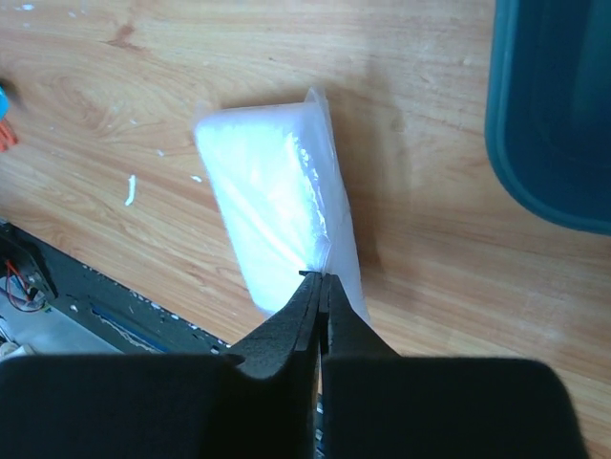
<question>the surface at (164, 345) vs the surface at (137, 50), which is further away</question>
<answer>surface at (164, 345)</answer>
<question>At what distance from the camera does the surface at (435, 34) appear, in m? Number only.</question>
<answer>0.113</answer>
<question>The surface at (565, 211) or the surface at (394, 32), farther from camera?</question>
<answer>surface at (394, 32)</answer>
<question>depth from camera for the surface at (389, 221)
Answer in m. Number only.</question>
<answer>0.158</answer>
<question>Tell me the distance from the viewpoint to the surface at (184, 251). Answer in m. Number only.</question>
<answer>0.266</answer>
